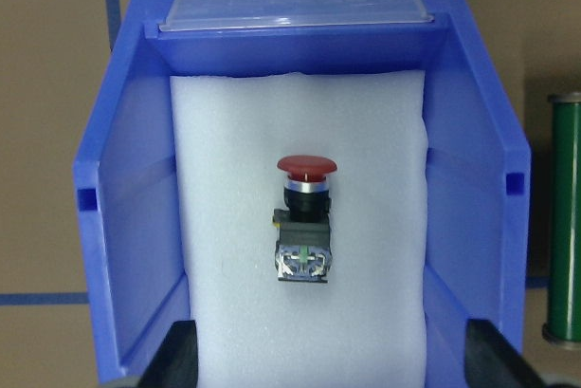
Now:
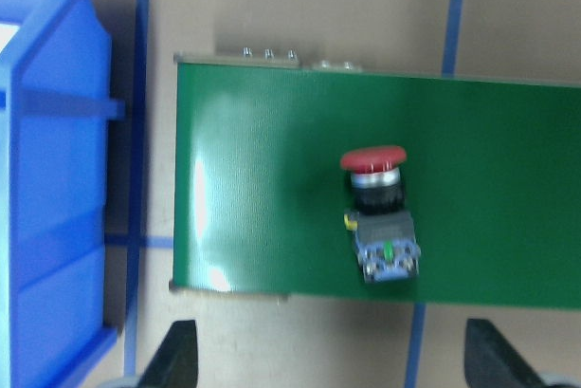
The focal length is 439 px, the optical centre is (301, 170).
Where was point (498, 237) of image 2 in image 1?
out of view
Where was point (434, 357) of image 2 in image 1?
out of view
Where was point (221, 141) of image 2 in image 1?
out of view
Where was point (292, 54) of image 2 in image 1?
out of view
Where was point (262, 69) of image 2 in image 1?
out of view
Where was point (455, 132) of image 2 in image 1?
out of view
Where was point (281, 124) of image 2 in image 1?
out of view
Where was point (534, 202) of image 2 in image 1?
out of view
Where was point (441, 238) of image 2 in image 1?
out of view
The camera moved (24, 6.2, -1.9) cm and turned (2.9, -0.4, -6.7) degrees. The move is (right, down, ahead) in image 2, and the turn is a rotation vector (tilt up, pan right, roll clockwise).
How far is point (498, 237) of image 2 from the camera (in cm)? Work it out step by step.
In image 1: out of view, so can't triangulate
Depth by eye ≈ 28.8 cm
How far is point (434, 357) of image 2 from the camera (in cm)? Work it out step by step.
In image 1: out of view, so can't triangulate
Depth by eye ≈ 37.0 cm
